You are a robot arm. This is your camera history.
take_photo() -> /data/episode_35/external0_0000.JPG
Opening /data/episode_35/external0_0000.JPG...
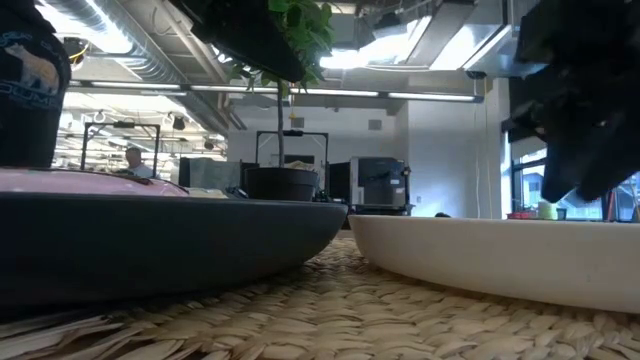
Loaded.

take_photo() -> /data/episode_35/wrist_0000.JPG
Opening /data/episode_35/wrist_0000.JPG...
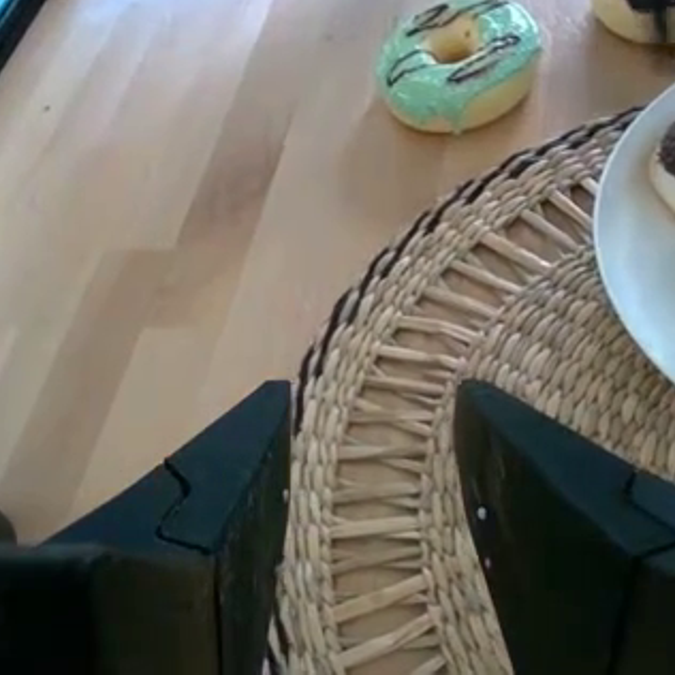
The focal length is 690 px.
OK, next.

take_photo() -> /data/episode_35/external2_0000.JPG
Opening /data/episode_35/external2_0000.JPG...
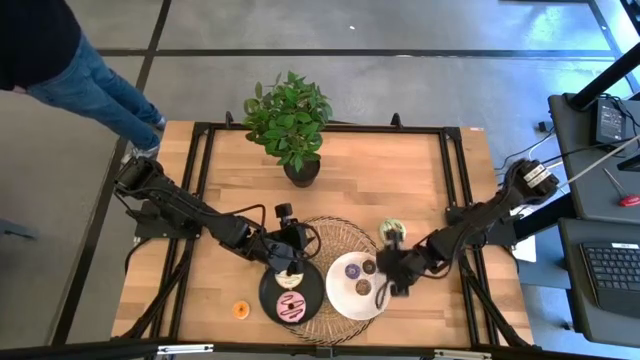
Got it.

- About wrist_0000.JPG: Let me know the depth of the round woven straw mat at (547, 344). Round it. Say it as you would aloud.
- Twenty-seven centimetres.
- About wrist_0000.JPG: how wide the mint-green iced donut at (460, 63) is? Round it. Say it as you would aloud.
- Eight centimetres.
